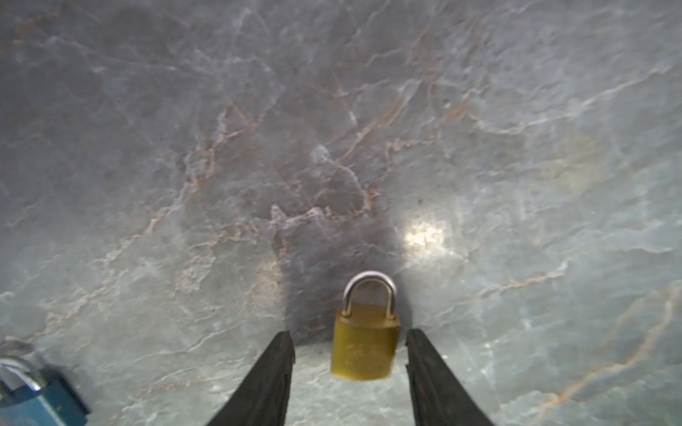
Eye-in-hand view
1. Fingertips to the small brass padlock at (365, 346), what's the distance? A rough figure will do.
1 centimeter.
